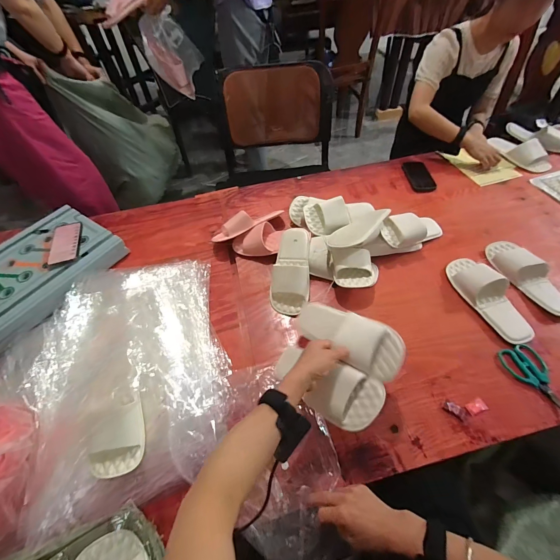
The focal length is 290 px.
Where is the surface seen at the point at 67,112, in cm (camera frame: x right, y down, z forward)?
(-85.1, -67.0, 114.1)

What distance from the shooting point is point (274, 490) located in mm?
488

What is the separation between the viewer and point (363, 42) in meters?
1.556

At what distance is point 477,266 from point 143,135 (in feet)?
4.888

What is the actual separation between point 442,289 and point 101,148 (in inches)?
58.01

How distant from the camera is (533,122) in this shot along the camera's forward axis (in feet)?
3.750

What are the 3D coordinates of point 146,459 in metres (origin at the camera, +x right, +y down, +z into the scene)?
(-0.245, 0.328, 0.521)

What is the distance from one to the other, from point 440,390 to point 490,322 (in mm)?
205

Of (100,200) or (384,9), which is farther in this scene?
(384,9)

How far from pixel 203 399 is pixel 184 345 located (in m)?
0.136

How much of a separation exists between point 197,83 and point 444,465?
176.0 cm

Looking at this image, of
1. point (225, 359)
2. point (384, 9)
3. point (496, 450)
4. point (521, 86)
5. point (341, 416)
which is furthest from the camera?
point (384, 9)

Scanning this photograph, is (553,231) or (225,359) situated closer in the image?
(225,359)

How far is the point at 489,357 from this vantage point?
603 millimetres

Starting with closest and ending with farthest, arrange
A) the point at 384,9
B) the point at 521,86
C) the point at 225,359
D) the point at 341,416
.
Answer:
the point at 341,416, the point at 225,359, the point at 521,86, the point at 384,9

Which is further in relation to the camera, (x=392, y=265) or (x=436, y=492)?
(x=392, y=265)

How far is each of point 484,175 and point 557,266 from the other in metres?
0.365

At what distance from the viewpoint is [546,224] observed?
2.633 ft

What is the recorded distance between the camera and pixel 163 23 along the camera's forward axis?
1125 mm

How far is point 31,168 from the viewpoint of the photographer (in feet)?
3.312

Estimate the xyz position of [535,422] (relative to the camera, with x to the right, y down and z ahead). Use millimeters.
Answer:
(474, 264, 529)

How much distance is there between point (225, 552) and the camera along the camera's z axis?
266mm

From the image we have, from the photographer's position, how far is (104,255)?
30.69 inches
